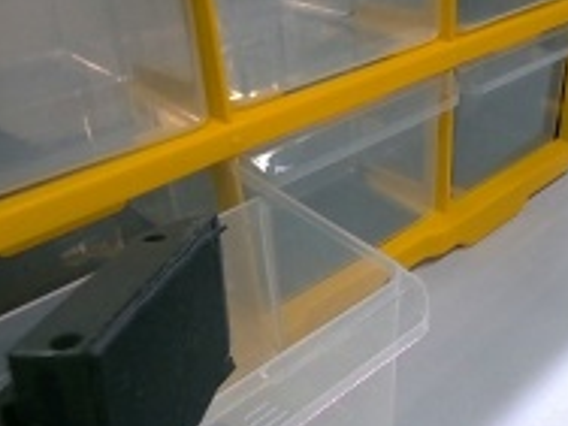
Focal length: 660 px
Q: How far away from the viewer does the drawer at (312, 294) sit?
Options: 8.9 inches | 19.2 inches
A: 8.9 inches
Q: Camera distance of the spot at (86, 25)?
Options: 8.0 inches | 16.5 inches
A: 8.0 inches
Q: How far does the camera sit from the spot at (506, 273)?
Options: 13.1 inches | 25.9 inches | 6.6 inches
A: 13.1 inches
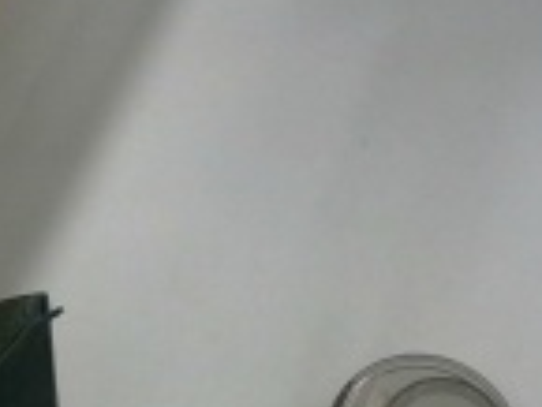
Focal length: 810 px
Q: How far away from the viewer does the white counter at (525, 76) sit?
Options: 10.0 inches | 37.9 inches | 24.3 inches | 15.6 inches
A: 10.0 inches
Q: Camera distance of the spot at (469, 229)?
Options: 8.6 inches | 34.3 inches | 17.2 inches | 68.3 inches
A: 8.6 inches
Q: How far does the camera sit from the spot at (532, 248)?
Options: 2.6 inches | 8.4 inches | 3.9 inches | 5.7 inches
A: 8.4 inches
